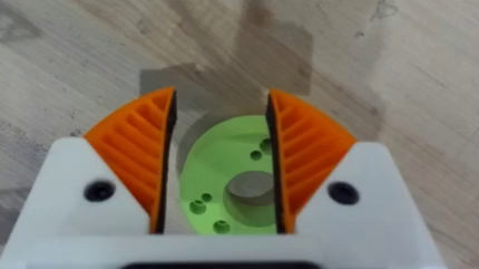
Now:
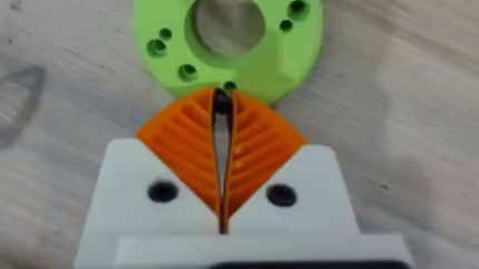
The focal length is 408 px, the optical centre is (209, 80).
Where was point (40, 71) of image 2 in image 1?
hidden
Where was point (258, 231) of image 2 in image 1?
on the gripper
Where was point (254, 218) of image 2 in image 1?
on the gripper
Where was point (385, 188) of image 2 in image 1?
out of view
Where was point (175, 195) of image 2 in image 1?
on the gripper
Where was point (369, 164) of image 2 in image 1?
out of view
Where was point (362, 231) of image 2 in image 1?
out of view
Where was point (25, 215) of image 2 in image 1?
out of view
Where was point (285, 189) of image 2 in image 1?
on the gripper
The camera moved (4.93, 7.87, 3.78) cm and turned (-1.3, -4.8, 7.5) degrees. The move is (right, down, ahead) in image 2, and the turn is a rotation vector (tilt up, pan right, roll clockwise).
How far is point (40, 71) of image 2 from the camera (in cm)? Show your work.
In image 1: hidden, so can't triangulate
Depth ~ 24.0 cm
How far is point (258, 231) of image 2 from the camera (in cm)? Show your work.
In image 1: it moves with the camera, so can't triangulate
Depth ~ 12.6 cm
